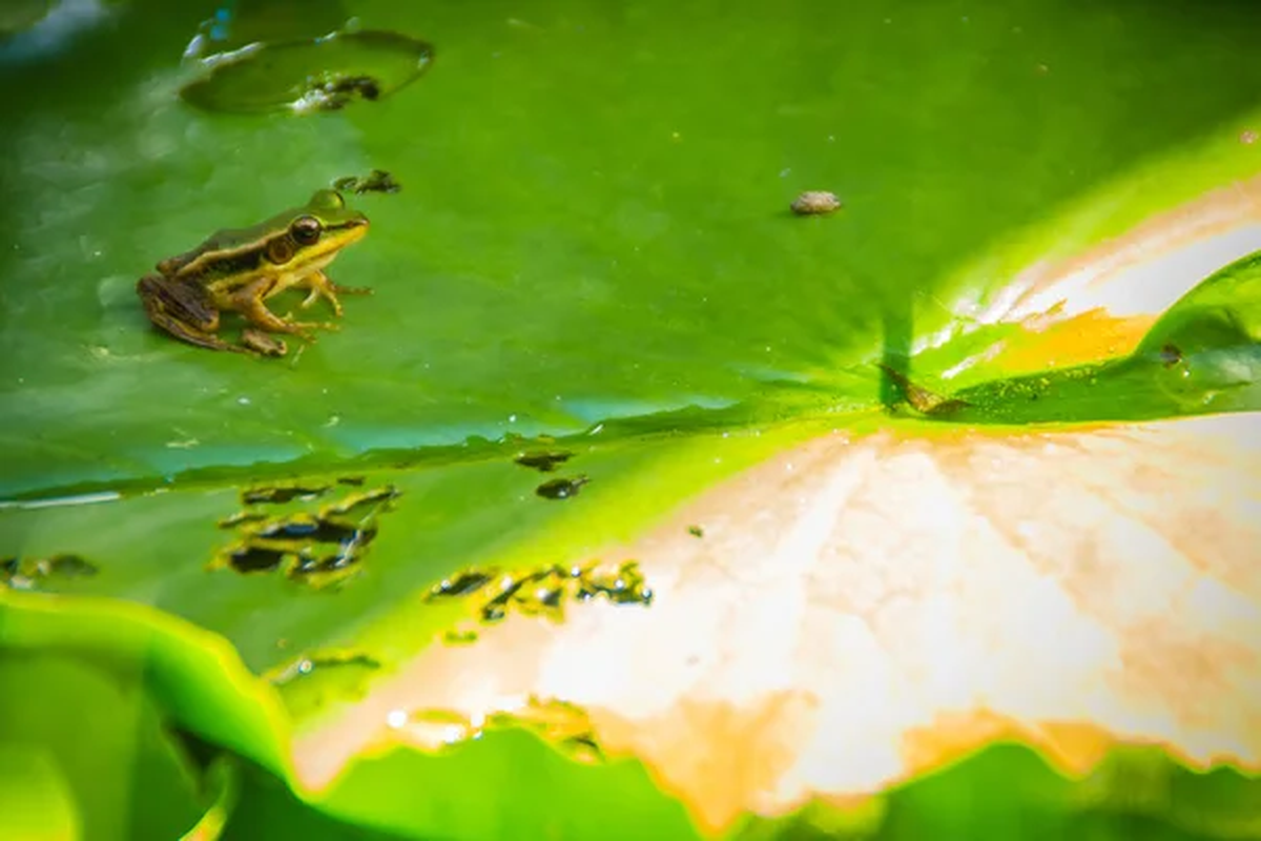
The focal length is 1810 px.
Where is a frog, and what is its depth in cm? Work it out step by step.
Position in the image: (255, 274)
Endpoints: (150, 320), (366, 228)
Span in the image = √((366 − 150)² + (320 − 228)²) = 235 px
Actual span ≈ 4.5 cm
Depth = focal length × actual span ÷ span in the image = 1810 × 4.5 ÷ 235 = 34.7 cm
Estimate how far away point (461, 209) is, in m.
0.35
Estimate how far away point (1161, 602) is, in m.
0.27
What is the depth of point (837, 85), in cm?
37.1
